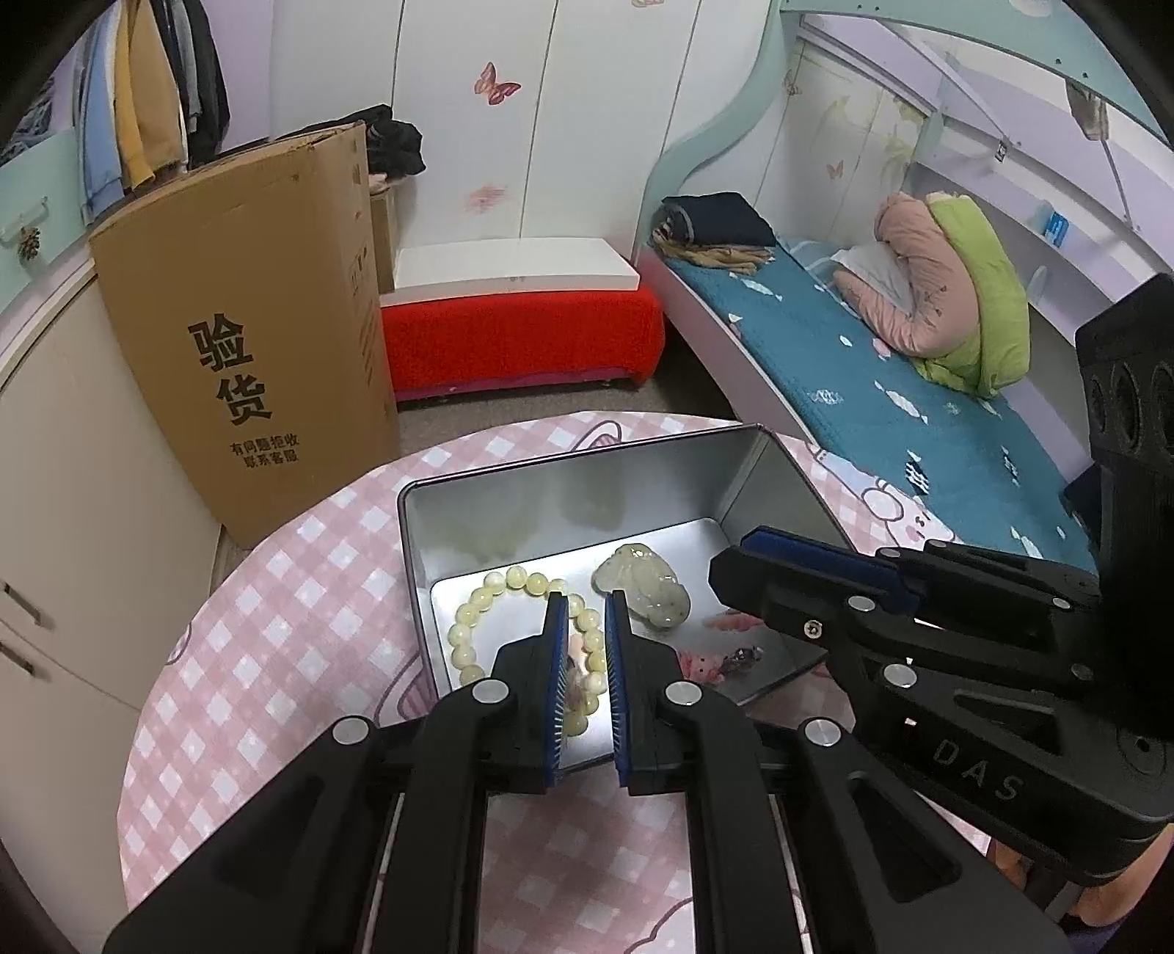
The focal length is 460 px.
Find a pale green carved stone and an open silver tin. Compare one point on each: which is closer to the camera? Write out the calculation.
Pale green carved stone: at (643, 584), depth ≈ 19.3 cm
Open silver tin: at (566, 499), depth ≈ 16.9 cm
Compare the depths: 16.9 < 19.3
Answer: open silver tin
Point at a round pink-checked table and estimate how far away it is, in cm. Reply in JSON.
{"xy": [294, 588], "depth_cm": 17.3}
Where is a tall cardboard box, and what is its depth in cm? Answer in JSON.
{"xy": [250, 330], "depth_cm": 52.6}
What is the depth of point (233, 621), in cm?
15.5
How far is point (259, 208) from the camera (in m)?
0.39
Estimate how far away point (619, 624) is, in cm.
10.4
